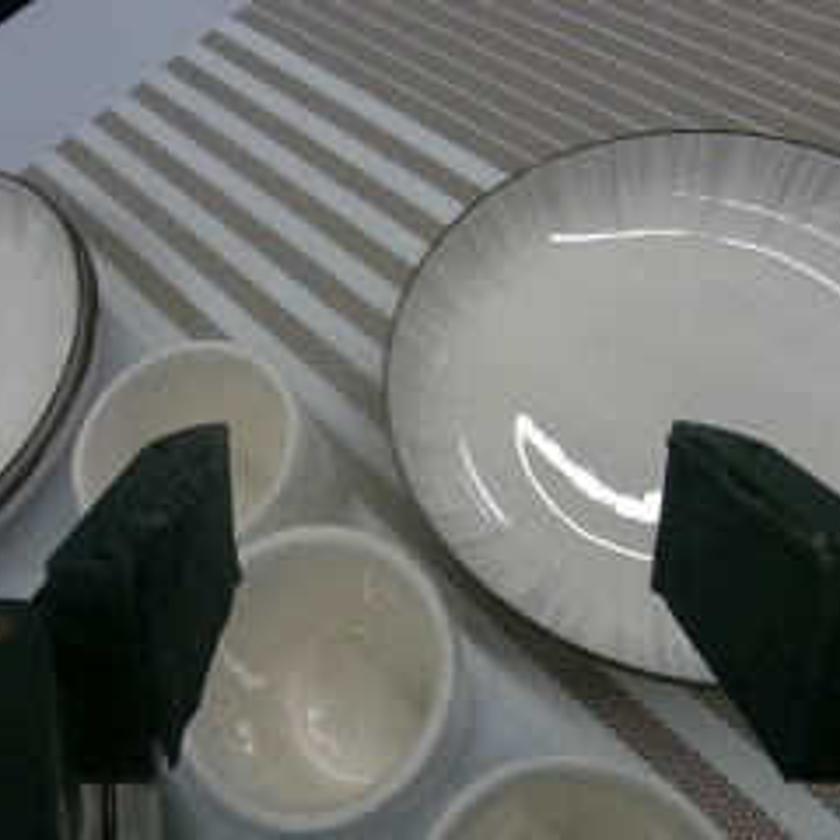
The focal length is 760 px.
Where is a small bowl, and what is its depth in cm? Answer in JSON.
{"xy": [544, 796], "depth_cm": 15.5}
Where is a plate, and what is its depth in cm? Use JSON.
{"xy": [708, 278], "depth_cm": 25.8}
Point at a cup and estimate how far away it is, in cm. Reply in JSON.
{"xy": [204, 383], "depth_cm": 21.1}
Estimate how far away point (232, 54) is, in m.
0.37
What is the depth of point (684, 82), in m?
0.31
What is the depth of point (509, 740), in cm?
21.0
